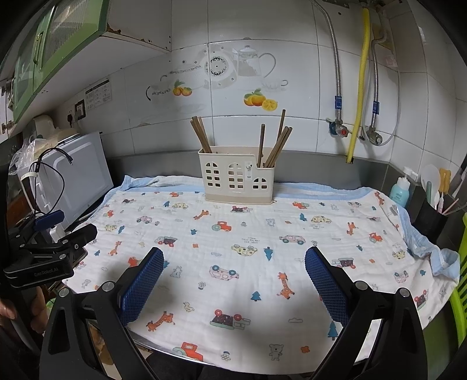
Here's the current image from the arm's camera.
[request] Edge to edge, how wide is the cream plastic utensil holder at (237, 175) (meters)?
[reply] About 0.188 meters, judging by the image.
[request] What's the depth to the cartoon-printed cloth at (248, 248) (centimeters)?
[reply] 35.1 centimeters from the camera.
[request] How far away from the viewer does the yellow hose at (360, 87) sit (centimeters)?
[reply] It's about 34.3 centimeters away.
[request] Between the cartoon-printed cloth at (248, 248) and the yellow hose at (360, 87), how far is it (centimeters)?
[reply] That's roughly 53.7 centimeters.
